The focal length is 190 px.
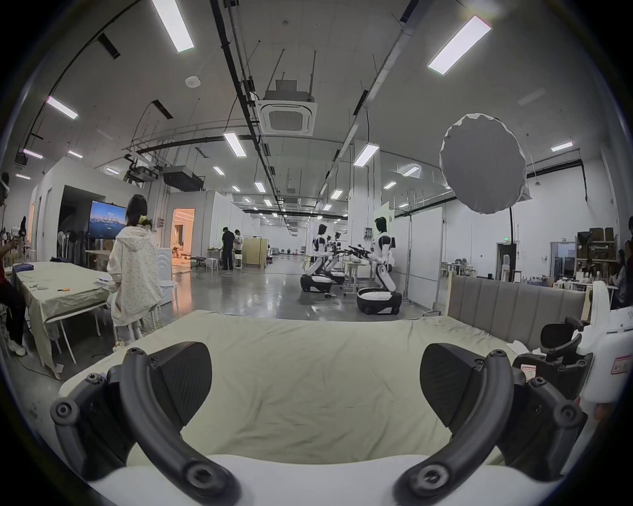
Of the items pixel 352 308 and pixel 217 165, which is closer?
pixel 352 308

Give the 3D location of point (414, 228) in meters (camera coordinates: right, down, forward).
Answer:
(1.968, -0.513, 3.421)

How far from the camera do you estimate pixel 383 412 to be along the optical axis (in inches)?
15.71

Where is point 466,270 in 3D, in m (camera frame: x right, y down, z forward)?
(8.420, 0.959, 8.367)

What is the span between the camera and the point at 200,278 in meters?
4.74

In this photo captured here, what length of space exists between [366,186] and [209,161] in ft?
24.46

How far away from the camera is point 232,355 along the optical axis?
668mm

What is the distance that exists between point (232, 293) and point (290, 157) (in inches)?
261.15

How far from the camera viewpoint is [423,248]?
10.253 feet

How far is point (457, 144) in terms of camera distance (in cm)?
109.8

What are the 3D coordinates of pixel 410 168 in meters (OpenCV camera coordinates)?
(4.359, -3.998, 7.483)

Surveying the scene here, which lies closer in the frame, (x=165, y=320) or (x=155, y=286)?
(x=155, y=286)

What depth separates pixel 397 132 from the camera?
5.29 meters

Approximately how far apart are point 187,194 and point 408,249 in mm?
8109

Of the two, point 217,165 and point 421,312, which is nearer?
point 421,312

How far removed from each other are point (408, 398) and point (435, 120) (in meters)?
6.75

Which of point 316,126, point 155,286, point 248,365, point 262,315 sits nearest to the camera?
point 248,365

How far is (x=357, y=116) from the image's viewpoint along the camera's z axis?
371.9 centimetres

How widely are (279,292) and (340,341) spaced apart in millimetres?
3358

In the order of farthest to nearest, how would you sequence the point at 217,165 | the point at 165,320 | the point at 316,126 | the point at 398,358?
the point at 217,165 → the point at 316,126 → the point at 165,320 → the point at 398,358

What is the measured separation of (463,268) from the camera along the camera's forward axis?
8520 millimetres

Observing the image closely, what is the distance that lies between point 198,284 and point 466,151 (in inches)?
207.02

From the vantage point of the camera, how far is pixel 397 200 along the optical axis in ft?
32.54
